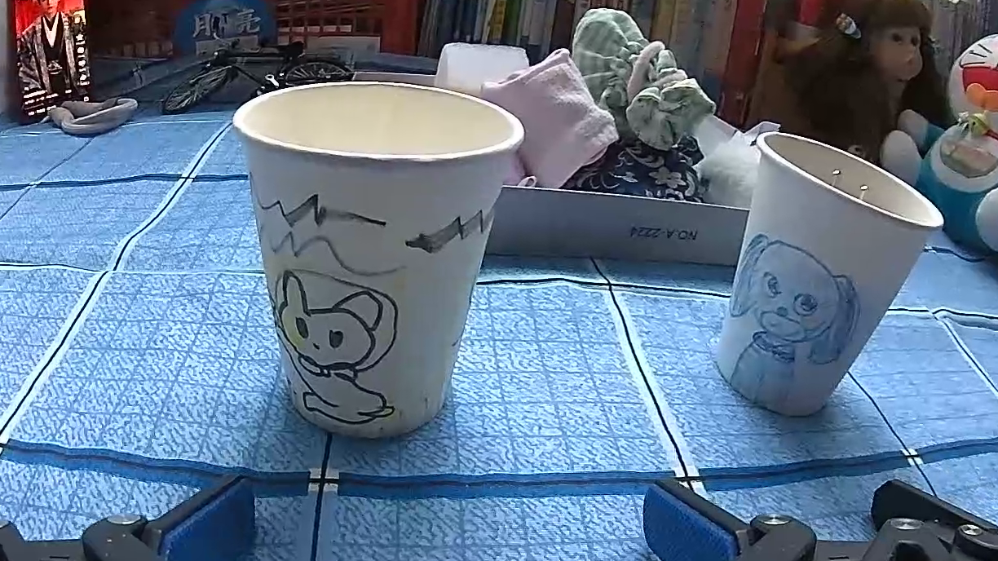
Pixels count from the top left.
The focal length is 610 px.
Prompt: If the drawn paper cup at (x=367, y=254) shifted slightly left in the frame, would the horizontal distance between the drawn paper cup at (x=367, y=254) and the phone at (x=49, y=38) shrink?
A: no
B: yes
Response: B

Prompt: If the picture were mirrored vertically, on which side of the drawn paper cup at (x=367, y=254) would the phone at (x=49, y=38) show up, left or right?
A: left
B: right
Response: A

